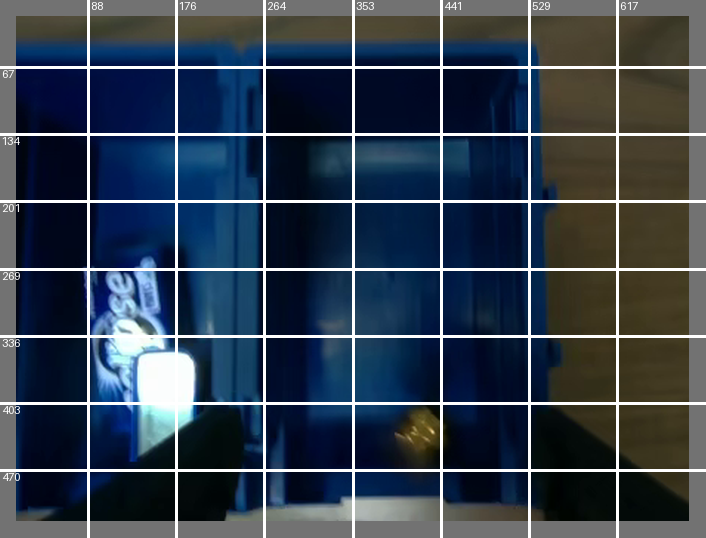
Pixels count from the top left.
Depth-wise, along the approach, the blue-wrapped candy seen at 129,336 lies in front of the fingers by 89 mm.
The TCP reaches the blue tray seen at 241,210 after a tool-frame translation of 51 mm left, 12 mm up and 74 mm forward.
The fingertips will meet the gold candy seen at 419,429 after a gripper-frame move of 10 mm right, 95 mm down and 81 mm forward.
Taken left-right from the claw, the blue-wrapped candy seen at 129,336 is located 114 mm left.
